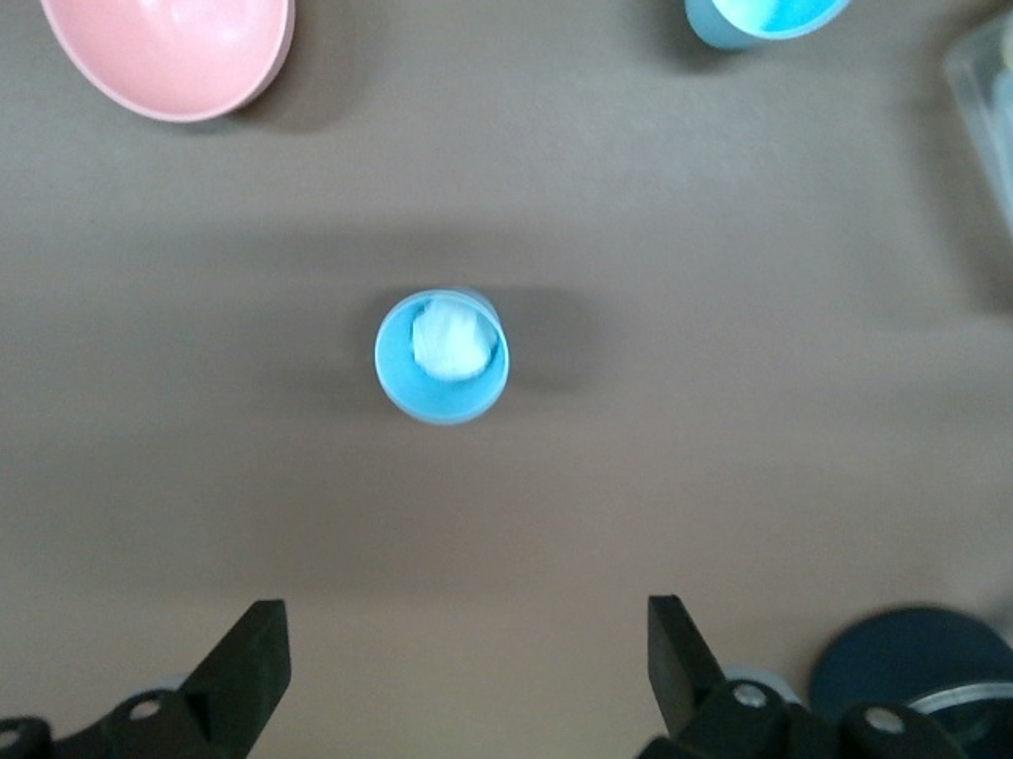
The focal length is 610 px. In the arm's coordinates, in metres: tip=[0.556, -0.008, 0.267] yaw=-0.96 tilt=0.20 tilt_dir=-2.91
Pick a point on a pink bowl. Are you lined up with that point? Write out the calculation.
Pink bowl: at (174, 59)
Spot straight below the gripper: (519, 348)
Gap right in the image: about -0.207 m
Gap up in the image: about 0.186 m
Image right, in the arm's axes = (cos(yaw), sin(yaw)) = (cos(-0.96), sin(-0.96)) = (0.574, -0.819)
Image up, in the arm's axes = (-sin(yaw), cos(yaw)) = (0.819, 0.574)
Move = gap right * image right + gap up * image up = -0.207 * (0.574, -0.819) + 0.186 * (0.819, 0.574) = (0.034, 0.276) m
New position = tip + move = (0.556, -0.008) + (0.034, 0.276) = (0.590, 0.268) m
Distance to move = sqrt(0.034^2 + 0.276^2) = 0.278 m
Lined up (within 0.02 m)? 0.278 >= 0.02, so no
